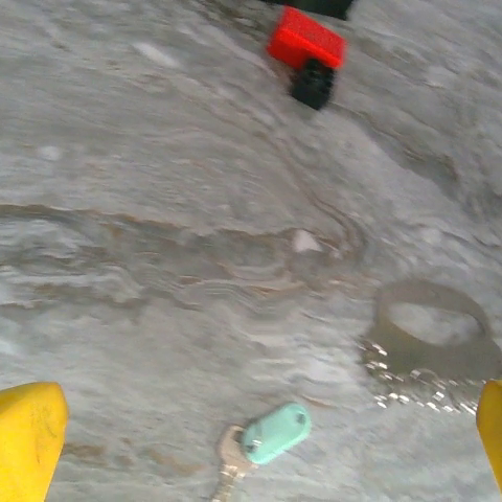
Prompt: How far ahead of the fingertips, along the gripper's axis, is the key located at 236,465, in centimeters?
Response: 9.1 cm

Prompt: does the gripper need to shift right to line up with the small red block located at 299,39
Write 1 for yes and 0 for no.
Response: 1

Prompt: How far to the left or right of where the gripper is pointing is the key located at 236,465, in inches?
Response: 0.7 in to the left

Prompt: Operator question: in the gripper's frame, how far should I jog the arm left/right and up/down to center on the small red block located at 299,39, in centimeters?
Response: 2.4 cm to the right, then 8.5 cm up

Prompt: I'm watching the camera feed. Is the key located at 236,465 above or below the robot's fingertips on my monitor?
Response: below

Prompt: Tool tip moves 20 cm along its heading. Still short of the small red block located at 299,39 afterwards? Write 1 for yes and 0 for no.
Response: 1

